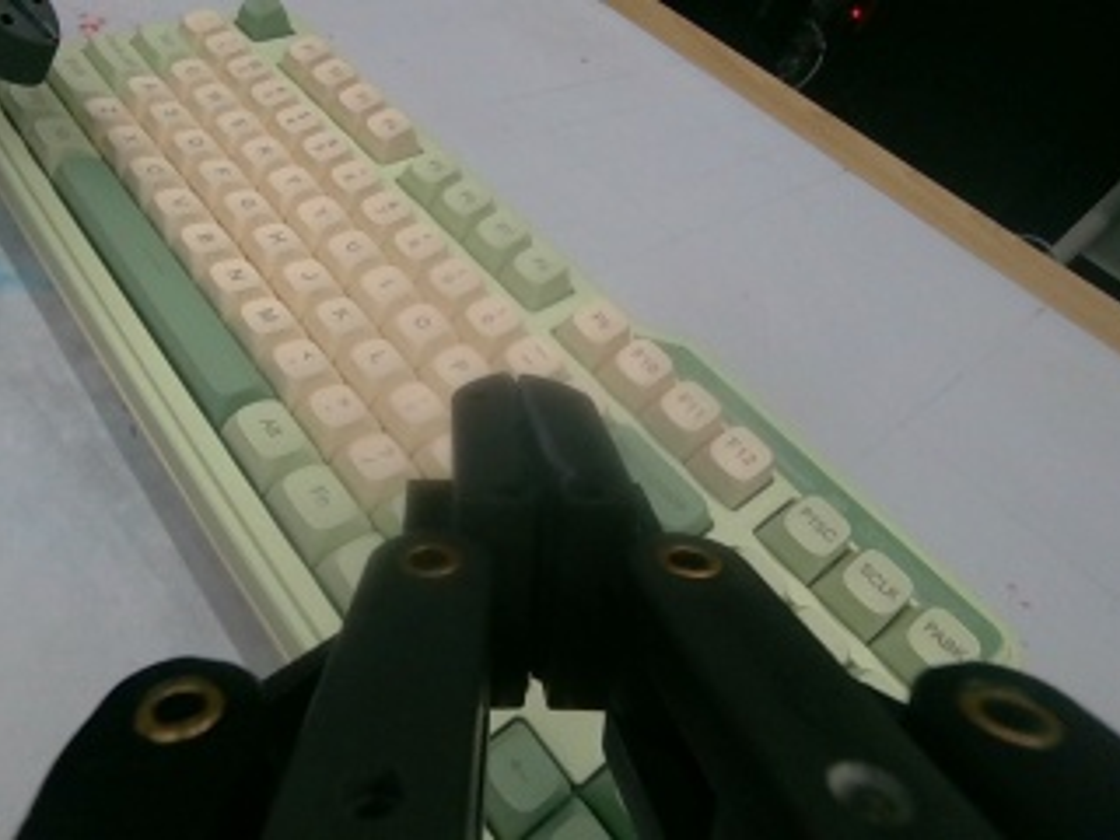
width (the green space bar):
0.6 inches
